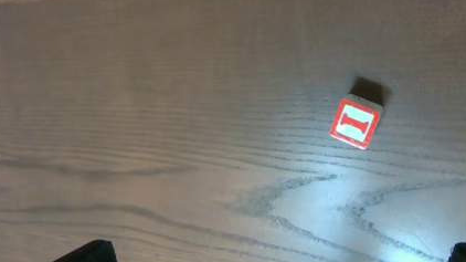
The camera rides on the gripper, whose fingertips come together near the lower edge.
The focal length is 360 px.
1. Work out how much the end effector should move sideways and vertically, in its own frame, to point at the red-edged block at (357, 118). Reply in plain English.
It's 2.3in right and 1.2in down.
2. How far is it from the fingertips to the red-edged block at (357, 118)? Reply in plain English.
Distance from the fingertips to the red-edged block at (357, 118): 7.0in.
